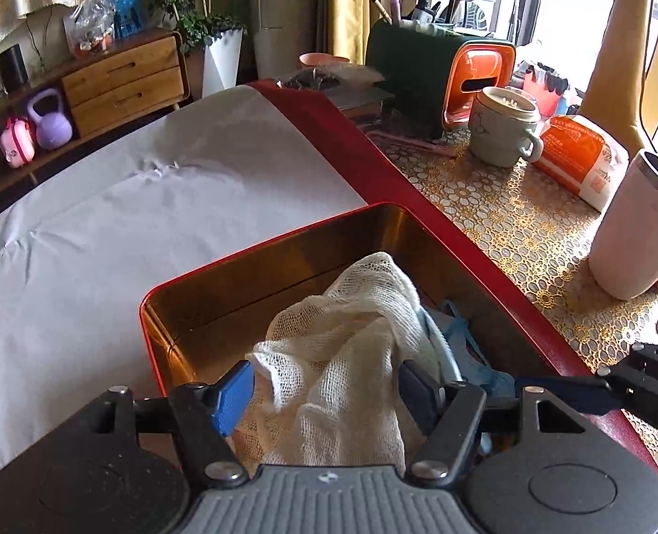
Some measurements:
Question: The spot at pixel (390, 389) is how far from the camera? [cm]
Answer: 15.2cm

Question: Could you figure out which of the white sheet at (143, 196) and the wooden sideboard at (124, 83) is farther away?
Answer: the wooden sideboard

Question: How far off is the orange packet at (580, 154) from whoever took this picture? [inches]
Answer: 14.1in

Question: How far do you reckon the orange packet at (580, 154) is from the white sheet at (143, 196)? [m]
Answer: 0.534m

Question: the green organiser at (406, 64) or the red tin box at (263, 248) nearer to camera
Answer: the red tin box

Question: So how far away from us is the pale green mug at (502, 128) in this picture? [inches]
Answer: 13.9in

